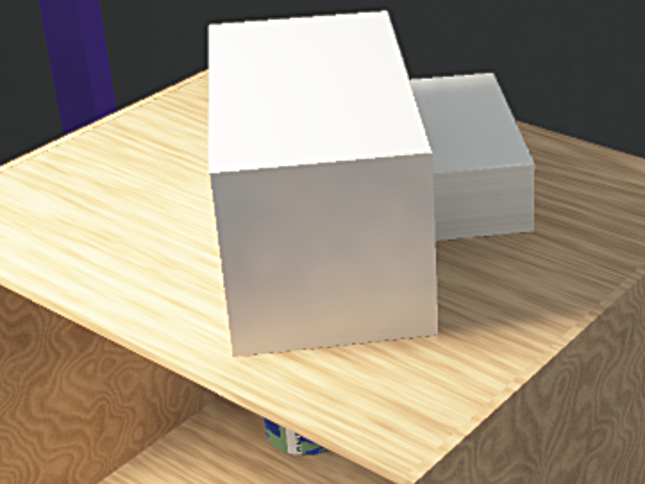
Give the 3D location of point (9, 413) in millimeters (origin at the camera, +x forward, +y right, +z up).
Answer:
(823, -189, -104)

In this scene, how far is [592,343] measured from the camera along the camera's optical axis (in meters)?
0.600

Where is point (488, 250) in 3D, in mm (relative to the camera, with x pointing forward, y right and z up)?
(652, 83, -5)

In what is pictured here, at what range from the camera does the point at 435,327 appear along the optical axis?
1.936 ft

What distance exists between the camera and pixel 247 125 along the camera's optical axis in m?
0.575

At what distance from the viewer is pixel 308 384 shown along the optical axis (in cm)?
57.0

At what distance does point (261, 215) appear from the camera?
554mm

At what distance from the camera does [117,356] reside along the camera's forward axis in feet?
2.880

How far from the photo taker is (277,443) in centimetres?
90.4

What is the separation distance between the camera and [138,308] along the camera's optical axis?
2.071 feet

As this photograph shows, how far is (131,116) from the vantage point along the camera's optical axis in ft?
2.669
